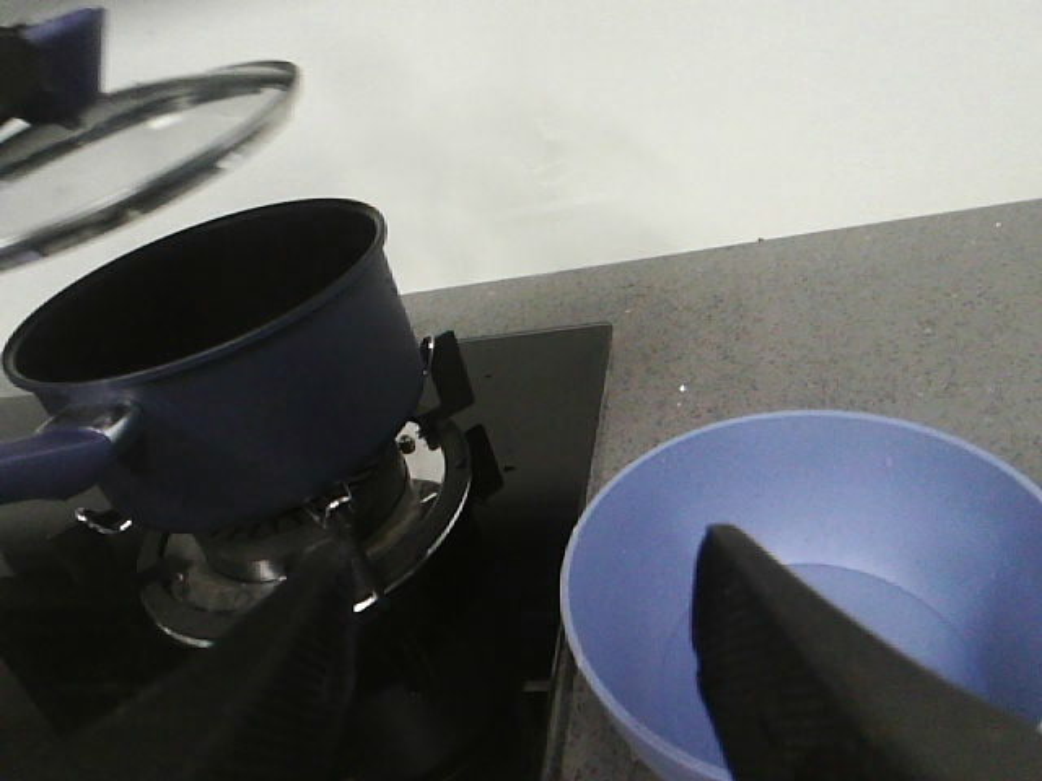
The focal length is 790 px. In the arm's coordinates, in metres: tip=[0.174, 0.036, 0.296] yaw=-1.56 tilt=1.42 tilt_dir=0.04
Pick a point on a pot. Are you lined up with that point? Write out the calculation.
Pot: pixel (230, 366)
Going straight down, the gripper lands: below the picture
Gap right in the picture ≈ -0.120 m
Gap up in the picture ≈ 0.180 m
Picture right, in the arm's axes = (cos(yaw), sin(yaw)) = (cos(-1.56), sin(-1.56)) = (0.011, -1.000)
Picture up, in the arm's axes = (-sin(yaw), cos(yaw)) = (1.000, 0.011)
Move = gap right * picture right + gap up * picture up = -0.120 * (0.011, -1.000) + 0.180 * (1.000, 0.011) = (0.179, 0.122) m
Goal = tip + move = (0.174, 0.036) + (0.179, 0.122) = (0.353, 0.158) m
Length of the move = sqrt(0.179^2 + 0.122^2) = 0.217 m
Lined up (within 0.02 m)? 0.217 >= 0.02, so no
